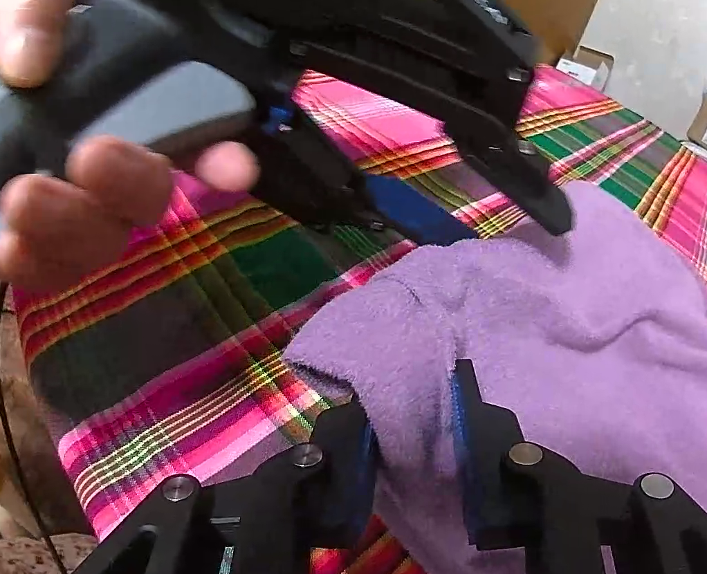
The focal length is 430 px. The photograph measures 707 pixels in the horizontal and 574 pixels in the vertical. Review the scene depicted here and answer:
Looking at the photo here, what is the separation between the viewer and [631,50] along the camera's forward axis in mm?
1084

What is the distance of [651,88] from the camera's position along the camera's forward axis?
107.7cm

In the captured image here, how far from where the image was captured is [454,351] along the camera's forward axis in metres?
0.129

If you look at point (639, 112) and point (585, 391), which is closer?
point (585, 391)

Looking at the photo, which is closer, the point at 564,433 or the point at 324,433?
the point at 324,433

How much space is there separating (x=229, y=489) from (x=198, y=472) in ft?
0.174

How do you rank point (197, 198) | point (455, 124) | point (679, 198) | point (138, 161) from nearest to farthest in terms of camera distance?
point (138, 161)
point (455, 124)
point (197, 198)
point (679, 198)

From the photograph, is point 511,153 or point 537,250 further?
point 537,250

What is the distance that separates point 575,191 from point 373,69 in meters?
0.136

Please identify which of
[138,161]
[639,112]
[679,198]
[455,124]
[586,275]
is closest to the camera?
[138,161]

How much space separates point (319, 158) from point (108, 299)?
0.339 ft

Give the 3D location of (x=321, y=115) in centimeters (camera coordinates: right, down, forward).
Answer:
(-2.6, -12.1, 28.8)

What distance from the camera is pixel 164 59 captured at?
0.085 metres

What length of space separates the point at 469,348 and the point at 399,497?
0.176 ft

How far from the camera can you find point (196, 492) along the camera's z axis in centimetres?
7.0

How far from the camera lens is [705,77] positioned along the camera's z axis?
89.5 centimetres

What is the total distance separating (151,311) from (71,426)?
5.6 cm

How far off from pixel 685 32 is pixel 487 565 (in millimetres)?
1577

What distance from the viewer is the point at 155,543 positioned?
5.6 centimetres

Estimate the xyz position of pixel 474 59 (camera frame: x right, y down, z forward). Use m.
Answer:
(0.030, -0.060, 0.097)

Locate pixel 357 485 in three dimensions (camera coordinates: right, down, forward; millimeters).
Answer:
(0, 37, 75)

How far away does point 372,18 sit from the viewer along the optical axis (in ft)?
0.303

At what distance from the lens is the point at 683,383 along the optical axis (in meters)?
0.128
